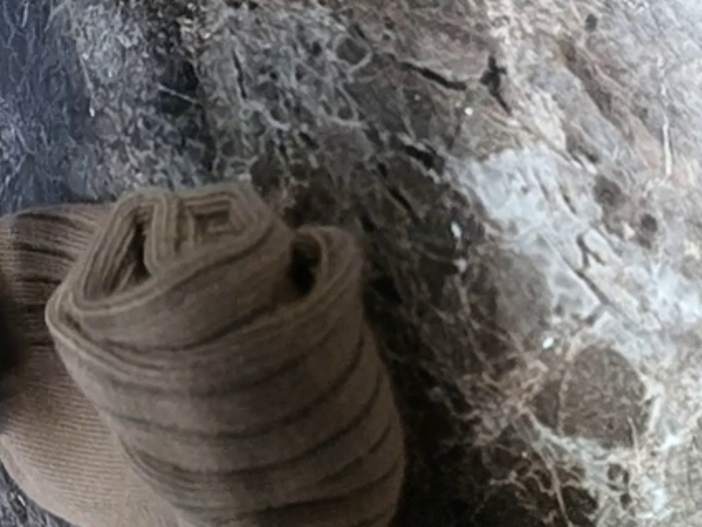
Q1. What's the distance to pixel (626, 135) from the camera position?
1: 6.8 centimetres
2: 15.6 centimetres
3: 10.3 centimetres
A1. 1

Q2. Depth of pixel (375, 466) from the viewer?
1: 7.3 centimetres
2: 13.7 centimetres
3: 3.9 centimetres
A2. 1

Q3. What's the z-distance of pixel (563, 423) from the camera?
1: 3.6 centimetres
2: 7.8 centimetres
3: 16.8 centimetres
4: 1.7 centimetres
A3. 2

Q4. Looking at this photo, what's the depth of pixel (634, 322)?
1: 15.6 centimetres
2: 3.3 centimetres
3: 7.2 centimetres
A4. 3

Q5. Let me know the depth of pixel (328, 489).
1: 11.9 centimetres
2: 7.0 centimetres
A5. 2

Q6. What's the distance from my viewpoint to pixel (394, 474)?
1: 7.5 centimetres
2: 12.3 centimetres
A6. 1

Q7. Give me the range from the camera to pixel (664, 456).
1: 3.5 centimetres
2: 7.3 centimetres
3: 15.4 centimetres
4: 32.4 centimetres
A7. 2

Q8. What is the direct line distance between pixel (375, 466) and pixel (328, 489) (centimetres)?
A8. 0.7 centimetres.

